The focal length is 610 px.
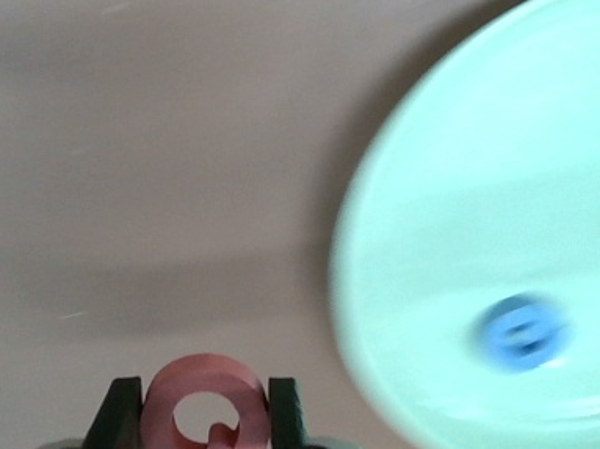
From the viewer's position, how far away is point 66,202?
22.1 cm

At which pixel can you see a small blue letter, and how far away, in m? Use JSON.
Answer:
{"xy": [520, 332], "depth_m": 0.246}

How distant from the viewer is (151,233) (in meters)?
0.228

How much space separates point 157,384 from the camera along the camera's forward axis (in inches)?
6.00

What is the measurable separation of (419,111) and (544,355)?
118mm

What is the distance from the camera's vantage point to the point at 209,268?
236 mm

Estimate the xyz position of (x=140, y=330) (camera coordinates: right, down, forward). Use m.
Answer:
(-0.066, 0.043, 0.246)

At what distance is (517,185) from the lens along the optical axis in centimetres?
22.7

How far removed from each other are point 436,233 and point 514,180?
0.034 m

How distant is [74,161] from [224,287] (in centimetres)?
7.5

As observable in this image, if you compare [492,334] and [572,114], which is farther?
[492,334]

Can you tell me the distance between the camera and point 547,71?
21.0cm

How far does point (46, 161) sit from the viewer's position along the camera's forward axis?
0.213 metres

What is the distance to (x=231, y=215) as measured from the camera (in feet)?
0.745

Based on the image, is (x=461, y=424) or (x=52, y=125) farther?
(x=461, y=424)

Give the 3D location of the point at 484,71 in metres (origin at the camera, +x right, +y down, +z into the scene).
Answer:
(0.062, -0.052, 0.207)

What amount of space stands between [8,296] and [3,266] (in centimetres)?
1.3

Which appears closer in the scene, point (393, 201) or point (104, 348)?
point (393, 201)
